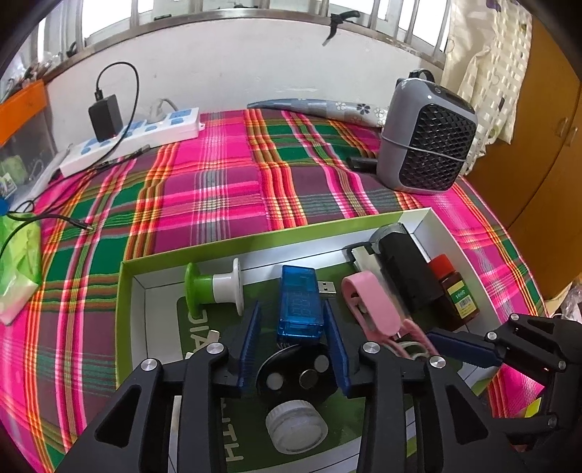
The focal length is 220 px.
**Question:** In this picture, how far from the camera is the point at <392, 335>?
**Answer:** 0.109 meters

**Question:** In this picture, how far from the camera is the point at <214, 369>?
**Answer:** 0.070 meters

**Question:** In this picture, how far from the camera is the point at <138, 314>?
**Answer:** 0.114 meters

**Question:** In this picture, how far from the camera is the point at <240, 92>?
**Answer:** 0.402 meters

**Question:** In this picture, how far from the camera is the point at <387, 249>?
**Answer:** 0.154 meters

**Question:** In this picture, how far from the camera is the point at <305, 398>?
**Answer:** 0.093 meters

